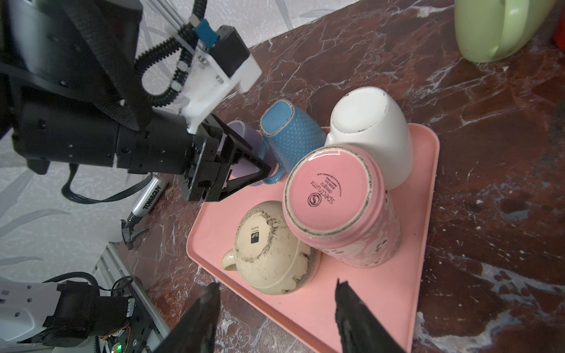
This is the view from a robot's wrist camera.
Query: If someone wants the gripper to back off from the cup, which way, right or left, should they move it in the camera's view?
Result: left
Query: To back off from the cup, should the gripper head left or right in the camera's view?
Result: left
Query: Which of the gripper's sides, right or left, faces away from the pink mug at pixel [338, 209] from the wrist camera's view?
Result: left
